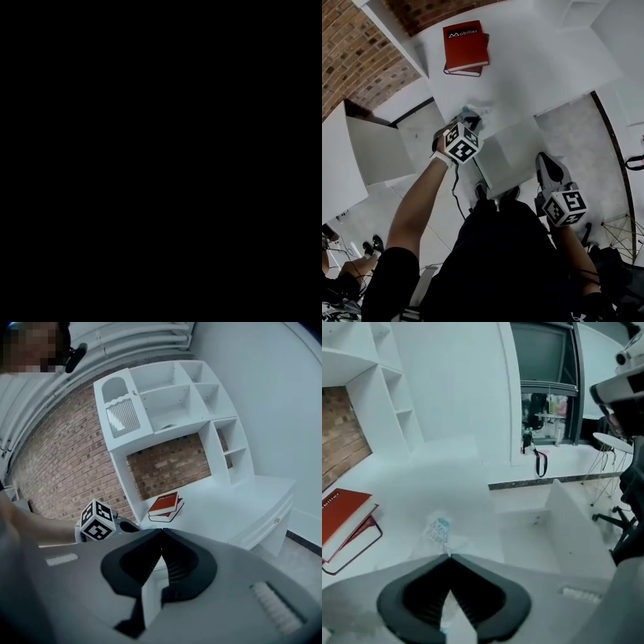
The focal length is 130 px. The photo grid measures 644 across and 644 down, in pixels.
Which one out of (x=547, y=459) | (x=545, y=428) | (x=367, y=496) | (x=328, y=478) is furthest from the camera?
(x=545, y=428)

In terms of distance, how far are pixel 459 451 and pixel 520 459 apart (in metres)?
0.928

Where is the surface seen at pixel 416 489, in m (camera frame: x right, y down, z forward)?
(-0.203, 0.019, 0.351)

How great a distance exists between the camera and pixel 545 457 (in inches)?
55.11

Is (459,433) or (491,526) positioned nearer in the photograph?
(491,526)

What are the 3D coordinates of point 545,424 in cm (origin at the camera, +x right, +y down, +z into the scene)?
(84.6, -74.4, 159.3)

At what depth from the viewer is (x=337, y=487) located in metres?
0.287

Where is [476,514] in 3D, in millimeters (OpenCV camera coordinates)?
(-12, 68, 266)

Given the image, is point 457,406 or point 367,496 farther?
point 457,406

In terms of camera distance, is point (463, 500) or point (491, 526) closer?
point (491, 526)

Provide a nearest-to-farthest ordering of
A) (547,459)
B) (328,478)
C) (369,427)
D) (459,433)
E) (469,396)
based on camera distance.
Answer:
(328,478) → (369,427) → (469,396) → (459,433) → (547,459)

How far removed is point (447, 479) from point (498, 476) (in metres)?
1.111

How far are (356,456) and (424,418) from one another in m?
0.664

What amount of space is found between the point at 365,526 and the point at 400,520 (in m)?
0.087

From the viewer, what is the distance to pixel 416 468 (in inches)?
18.68

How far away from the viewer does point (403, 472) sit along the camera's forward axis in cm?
45.1

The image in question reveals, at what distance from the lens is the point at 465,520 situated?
25.3cm

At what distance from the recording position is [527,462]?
4.640 feet

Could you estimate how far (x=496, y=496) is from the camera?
1.476 meters

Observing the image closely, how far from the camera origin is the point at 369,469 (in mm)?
456

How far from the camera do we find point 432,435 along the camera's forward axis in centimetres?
104.7

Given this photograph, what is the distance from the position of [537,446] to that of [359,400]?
1757mm

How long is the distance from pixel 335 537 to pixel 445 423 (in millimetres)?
1101
